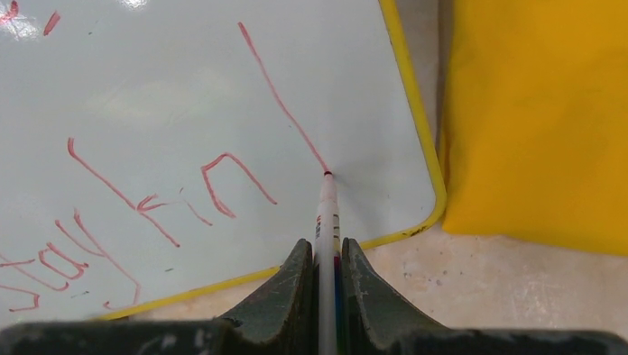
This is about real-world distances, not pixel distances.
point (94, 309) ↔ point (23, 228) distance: 78 millimetres
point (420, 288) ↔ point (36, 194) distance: 230 millimetres
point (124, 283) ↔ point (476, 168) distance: 233 millimetres
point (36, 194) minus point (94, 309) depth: -60 millimetres
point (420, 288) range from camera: 248 millimetres
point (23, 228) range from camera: 235 millimetres
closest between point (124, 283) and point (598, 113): point (598, 113)
